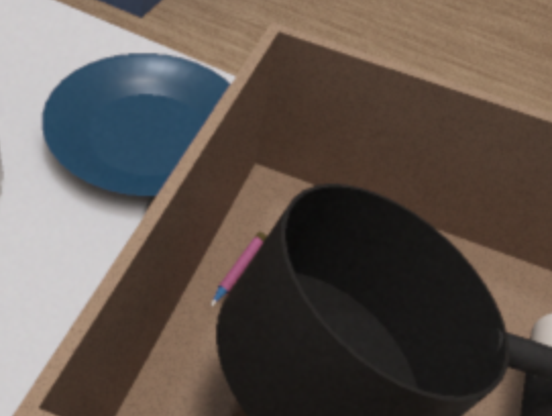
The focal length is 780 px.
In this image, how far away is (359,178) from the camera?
2.485 ft

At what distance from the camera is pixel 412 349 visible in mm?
593

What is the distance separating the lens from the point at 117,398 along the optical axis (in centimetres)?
58.4

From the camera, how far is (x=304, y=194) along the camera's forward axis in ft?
1.688

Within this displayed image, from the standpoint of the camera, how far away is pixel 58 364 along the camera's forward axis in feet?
1.439

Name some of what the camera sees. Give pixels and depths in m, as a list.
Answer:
- plate (129, 119): 0.808 m
- pot (388, 321): 0.607 m
